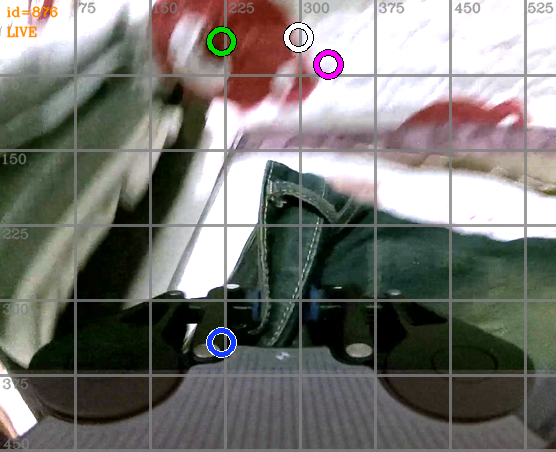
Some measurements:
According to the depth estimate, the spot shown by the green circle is 25.5 centimetres from the camera.
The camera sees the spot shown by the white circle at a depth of 24.0 centimetres.
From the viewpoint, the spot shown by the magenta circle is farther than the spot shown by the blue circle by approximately 19.4 centimetres.
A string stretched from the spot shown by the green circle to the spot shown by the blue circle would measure 31.8 centimetres.
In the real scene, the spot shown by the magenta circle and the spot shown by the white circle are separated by 4.7 centimetres, point to point.
